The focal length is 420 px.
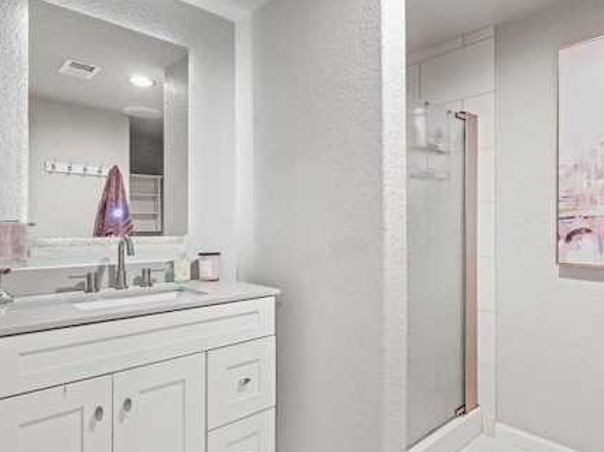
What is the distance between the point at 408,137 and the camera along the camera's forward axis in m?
1.83

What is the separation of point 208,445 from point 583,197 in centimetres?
193

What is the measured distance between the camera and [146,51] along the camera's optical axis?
2.04m

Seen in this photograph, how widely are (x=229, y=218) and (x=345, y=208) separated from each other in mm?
806

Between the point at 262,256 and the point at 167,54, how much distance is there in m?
1.06

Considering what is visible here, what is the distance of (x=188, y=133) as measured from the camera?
2135 mm

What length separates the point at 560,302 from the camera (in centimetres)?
192

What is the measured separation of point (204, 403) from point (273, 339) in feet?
1.19

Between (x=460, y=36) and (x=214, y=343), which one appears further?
(x=460, y=36)

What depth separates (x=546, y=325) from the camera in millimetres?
1976

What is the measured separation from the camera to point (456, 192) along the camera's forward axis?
7.16 ft

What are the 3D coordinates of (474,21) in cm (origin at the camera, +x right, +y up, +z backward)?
(95, 112, -219)

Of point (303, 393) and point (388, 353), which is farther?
point (303, 393)

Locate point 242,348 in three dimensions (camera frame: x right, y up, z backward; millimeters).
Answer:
(-227, -488, -1704)

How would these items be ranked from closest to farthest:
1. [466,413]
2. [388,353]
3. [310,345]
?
[388,353]
[310,345]
[466,413]

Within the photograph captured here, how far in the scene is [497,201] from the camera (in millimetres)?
2198

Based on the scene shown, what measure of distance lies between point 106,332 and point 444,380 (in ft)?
5.19

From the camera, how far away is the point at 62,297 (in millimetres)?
1755

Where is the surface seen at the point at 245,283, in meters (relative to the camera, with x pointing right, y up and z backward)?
(-0.27, -0.29, -2.13)

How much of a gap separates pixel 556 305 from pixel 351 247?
1.16 m

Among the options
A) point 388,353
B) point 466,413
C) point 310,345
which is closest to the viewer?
point 388,353

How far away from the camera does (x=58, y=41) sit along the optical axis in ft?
6.00

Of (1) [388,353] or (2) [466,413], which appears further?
(2) [466,413]
